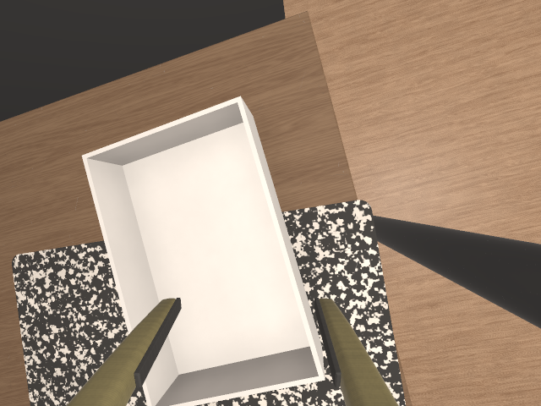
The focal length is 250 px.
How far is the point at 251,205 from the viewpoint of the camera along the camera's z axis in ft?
0.932

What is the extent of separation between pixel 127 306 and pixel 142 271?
0.044 meters

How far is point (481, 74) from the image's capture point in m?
1.086

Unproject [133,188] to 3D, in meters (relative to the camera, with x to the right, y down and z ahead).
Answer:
(-0.166, -0.018, 0.306)

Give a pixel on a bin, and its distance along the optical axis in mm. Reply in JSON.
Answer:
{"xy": [207, 256], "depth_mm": 291}

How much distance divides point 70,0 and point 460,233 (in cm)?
82.4

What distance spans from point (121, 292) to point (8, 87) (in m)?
0.780

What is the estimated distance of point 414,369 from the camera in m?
1.120

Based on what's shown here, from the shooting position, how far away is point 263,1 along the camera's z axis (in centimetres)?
59.2

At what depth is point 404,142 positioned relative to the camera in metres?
1.130

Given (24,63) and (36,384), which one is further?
(24,63)

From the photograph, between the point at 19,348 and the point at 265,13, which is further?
the point at 265,13

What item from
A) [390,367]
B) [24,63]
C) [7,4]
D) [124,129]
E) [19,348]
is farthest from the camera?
[24,63]

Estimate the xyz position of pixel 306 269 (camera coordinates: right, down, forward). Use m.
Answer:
(0.039, 0.073, 0.278)

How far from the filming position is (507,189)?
3.508 feet

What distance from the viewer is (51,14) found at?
19.65 inches

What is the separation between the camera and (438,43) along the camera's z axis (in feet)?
3.647

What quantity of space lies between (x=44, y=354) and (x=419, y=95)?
1414mm
